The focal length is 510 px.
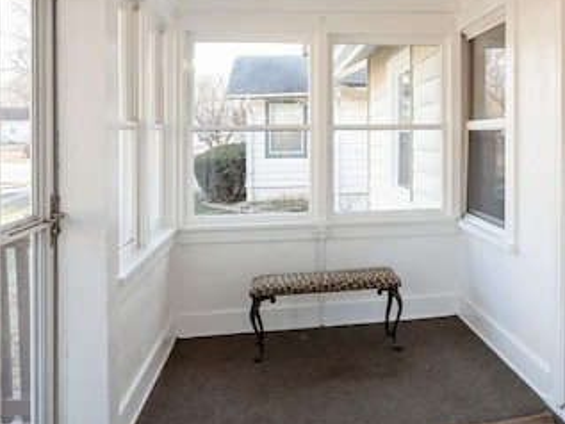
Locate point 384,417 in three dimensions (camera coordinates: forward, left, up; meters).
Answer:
(2.47, -0.50, -0.98)

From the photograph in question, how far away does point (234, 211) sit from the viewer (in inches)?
146

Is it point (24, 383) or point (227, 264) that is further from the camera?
point (227, 264)

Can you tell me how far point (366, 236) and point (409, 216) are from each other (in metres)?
0.36

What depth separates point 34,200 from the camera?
2036 mm

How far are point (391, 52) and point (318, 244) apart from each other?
154cm

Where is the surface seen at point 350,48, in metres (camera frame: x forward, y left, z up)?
(3.55, -0.50, 1.18)

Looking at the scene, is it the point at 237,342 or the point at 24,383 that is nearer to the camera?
the point at 24,383

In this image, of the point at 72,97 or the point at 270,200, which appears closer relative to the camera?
the point at 72,97

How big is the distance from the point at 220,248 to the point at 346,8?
1.87m

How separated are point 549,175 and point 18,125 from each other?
2.25 meters

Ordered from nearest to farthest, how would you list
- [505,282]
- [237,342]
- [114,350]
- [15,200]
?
[15,200] → [114,350] → [505,282] → [237,342]

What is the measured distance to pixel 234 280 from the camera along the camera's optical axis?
362 cm

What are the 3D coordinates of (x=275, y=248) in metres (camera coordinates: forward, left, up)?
(3.61, 0.02, -0.24)

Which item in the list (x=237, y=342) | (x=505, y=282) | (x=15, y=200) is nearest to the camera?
(x=15, y=200)

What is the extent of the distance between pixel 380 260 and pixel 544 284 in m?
1.33

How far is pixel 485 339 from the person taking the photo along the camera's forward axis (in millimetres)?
3176

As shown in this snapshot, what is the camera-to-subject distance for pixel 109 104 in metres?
2.11

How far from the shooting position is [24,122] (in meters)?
1.94

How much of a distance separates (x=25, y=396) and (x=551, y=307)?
227 centimetres

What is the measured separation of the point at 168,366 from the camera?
3218mm

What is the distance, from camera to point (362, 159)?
3636 mm

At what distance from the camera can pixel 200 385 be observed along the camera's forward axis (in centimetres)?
295
